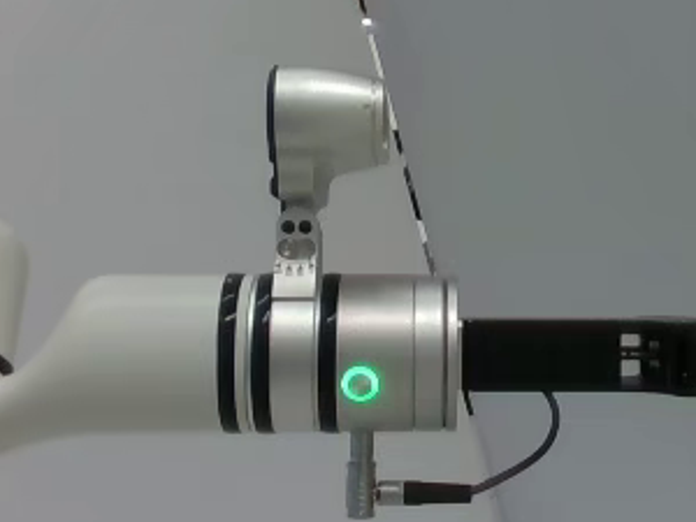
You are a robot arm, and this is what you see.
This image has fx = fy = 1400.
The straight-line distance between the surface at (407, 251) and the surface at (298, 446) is 16cm.
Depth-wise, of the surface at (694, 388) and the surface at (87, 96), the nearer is the surface at (694, 388).
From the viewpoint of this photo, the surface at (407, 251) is 100cm away.
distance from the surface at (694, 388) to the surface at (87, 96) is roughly 53cm
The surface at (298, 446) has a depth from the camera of 94cm.
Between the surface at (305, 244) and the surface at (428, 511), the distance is 52cm.
